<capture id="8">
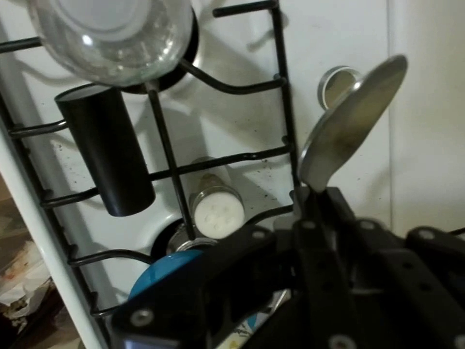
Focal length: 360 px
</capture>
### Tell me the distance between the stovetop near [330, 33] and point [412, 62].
~8.5 centimetres

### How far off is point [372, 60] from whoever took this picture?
~31.7 centimetres

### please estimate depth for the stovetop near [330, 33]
~30.4 centimetres

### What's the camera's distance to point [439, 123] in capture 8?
~34.6 centimetres

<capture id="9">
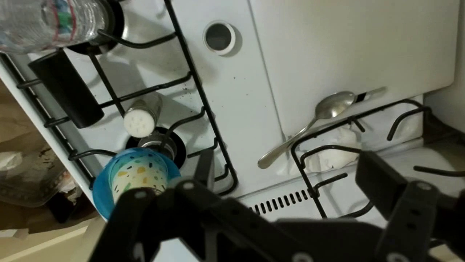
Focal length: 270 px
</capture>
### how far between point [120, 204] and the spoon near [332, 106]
~36.7 centimetres

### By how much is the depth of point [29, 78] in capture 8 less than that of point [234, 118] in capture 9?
13.8 centimetres

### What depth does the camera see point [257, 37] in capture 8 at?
~30.9 centimetres

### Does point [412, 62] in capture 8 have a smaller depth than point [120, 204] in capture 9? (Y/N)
N

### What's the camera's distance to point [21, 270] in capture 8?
~54.2 centimetres

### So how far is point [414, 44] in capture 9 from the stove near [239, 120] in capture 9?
~28.7 centimetres

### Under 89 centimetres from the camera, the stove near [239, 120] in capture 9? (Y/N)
Y

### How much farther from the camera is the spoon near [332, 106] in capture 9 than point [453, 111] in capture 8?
6.1 centimetres

